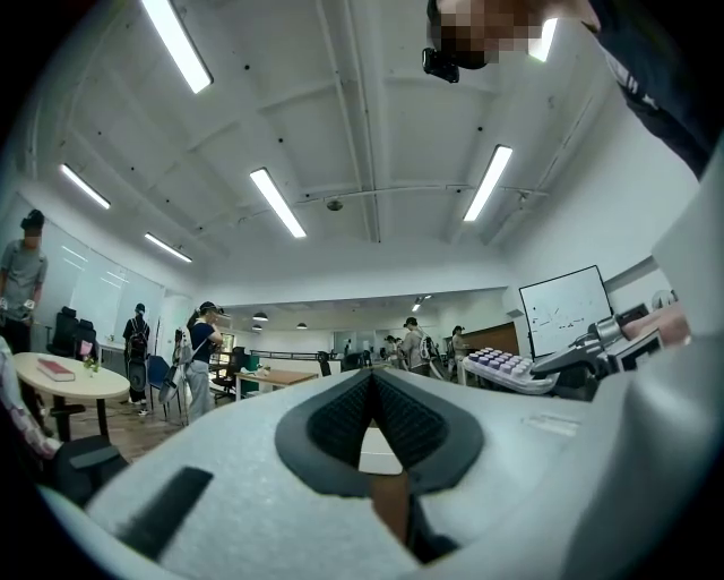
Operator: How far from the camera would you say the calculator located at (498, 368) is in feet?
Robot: roughly 0.7 feet
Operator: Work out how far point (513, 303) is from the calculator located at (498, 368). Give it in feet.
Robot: roughly 12.8 feet
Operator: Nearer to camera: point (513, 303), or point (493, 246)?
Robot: point (513, 303)
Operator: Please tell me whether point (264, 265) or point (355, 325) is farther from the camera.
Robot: point (355, 325)
